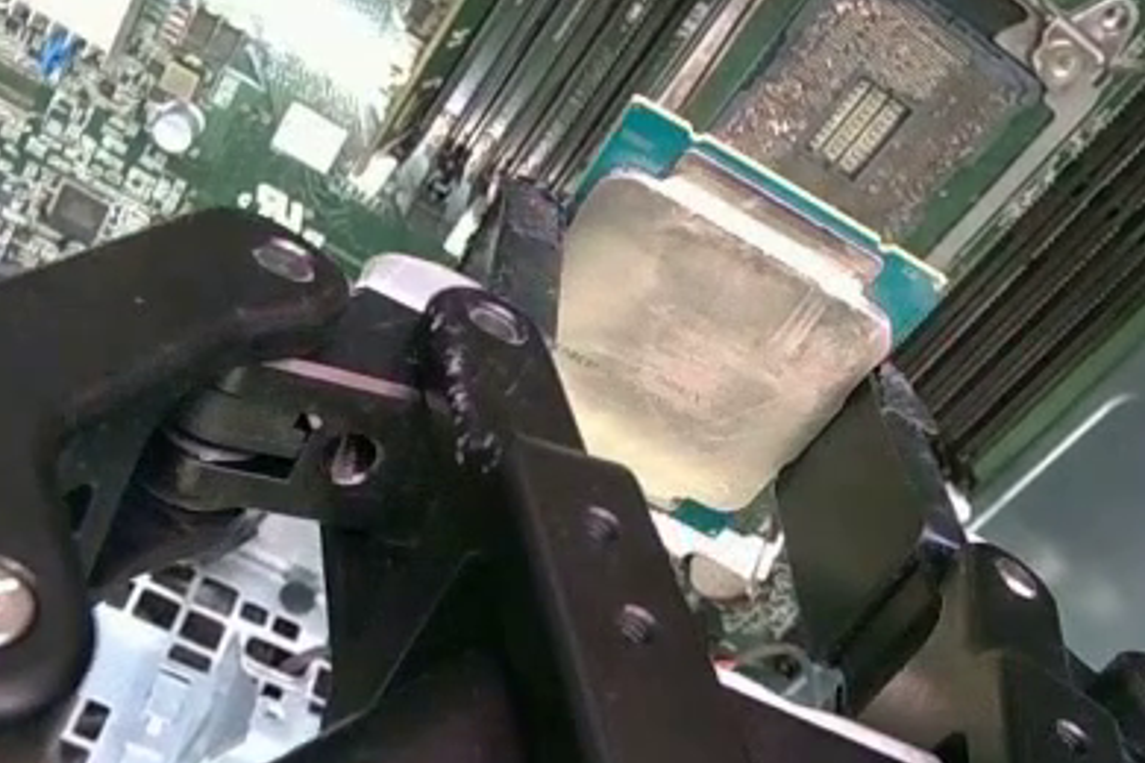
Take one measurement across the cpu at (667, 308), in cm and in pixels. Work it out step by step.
True size ≈ 4.1 cm
Opposite edges: (561, 244), (835, 409)
Size in the image = √((835 - 561)² + (409 - 244)²) = 320 px
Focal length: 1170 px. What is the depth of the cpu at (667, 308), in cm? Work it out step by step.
Depth = focal length × true size / size in the image = 1170 × 4.1 / 320 = 15.0 cm
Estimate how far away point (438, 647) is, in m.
0.092
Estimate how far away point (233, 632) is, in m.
0.322
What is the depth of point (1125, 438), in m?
0.268
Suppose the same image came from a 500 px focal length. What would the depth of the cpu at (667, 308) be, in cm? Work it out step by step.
Depth = focal length × true size / size in the image = 500 × 4.1 / 320 = 6.4 cm
